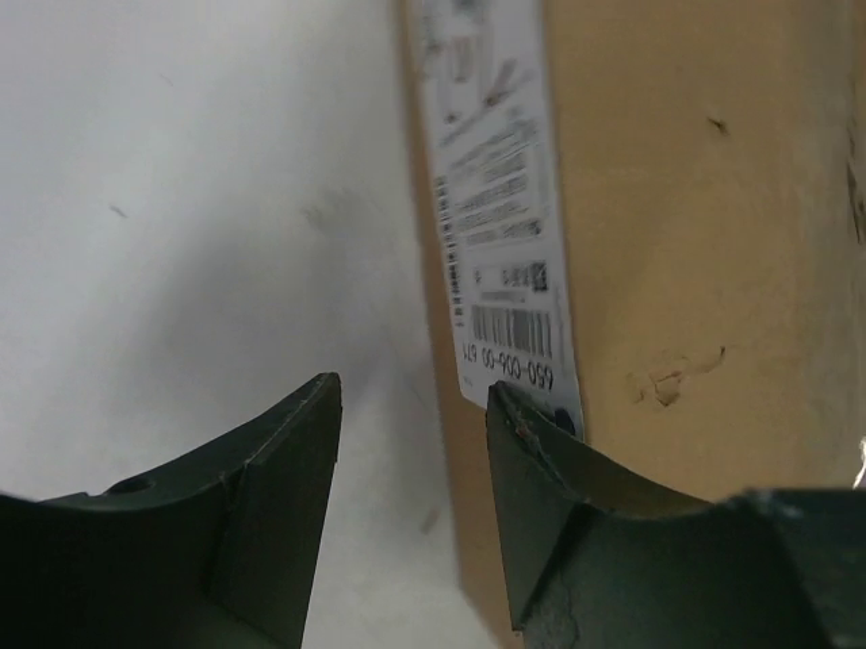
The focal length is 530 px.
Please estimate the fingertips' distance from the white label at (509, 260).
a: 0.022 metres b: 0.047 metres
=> b
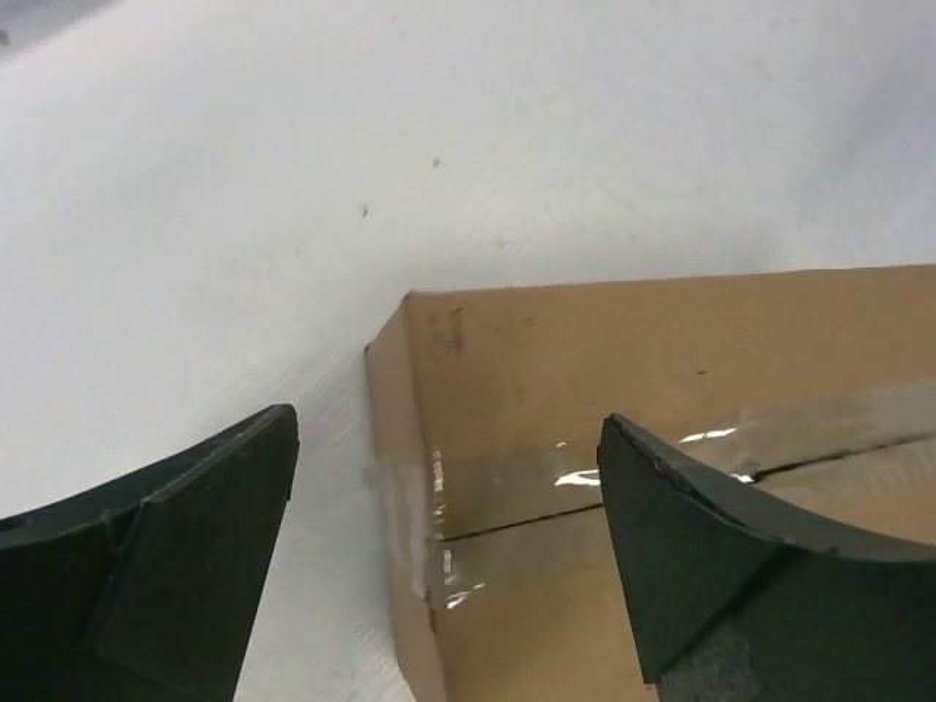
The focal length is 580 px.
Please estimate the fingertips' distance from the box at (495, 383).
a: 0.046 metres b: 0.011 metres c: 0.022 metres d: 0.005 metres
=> a
